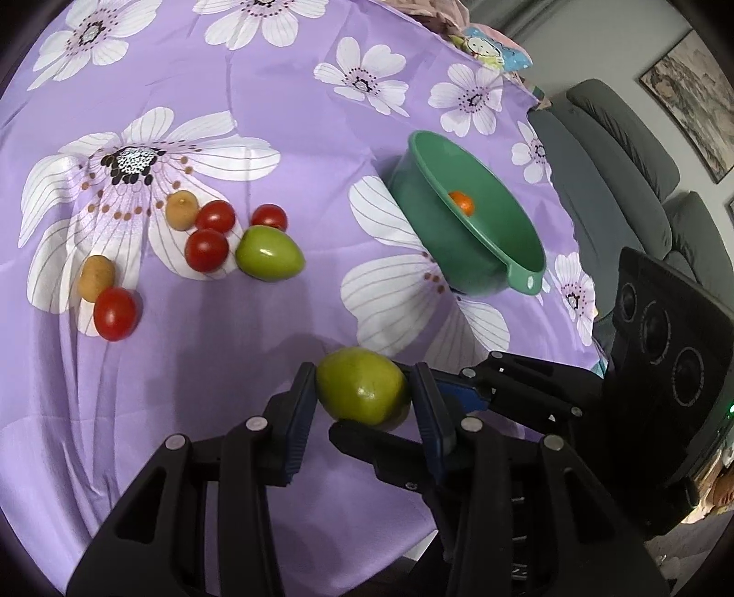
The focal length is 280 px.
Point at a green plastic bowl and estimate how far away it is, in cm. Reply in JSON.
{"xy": [490, 249], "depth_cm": 20.4}
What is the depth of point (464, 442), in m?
0.072
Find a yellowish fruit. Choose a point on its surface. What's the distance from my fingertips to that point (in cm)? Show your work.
Where the fingertips would meet: pixel (367, 373), depth ≈ 13.1 cm
Yellowish fruit: pixel (363, 386), depth ≈ 10.4 cm
Forward = object depth − fingertip depth = 10.4 − 13.1 = -2.7 cm
Right of the fingertips ≈ -0.2 cm
Down from the fingertips ≈ -0.2 cm
Total distance = √(forward² + right² + down²) = √((-2.7)² + (-0.2)² + (-0.2)²) = 2.7 cm
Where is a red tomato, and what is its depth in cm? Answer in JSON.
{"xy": [218, 214], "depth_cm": 15.9}
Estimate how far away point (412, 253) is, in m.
0.226
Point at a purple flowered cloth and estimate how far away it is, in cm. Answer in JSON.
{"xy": [291, 104], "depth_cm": 30.0}
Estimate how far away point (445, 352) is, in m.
0.203
